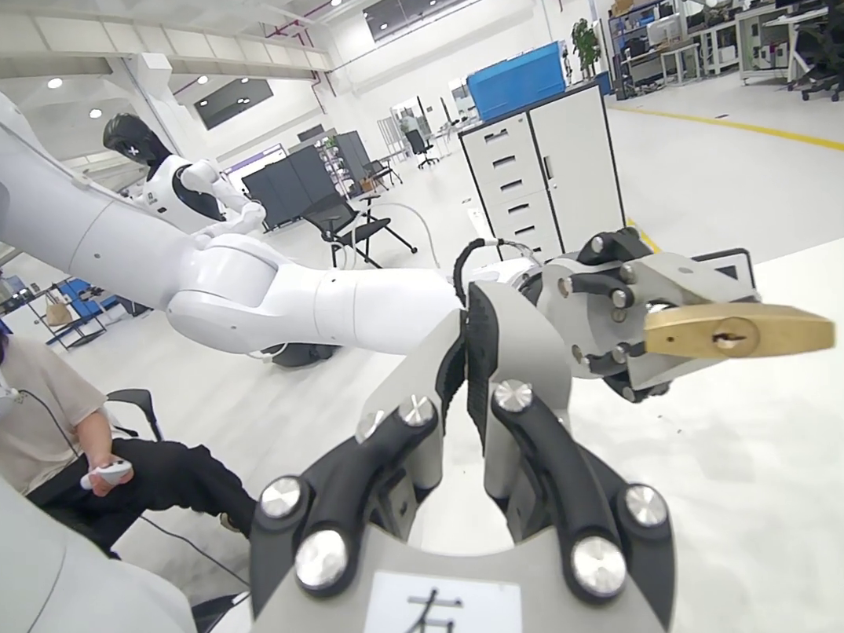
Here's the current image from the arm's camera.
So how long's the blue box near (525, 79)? 1.3 feet
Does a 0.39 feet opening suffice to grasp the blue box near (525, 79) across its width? Nope
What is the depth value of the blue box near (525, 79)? 5.4 feet
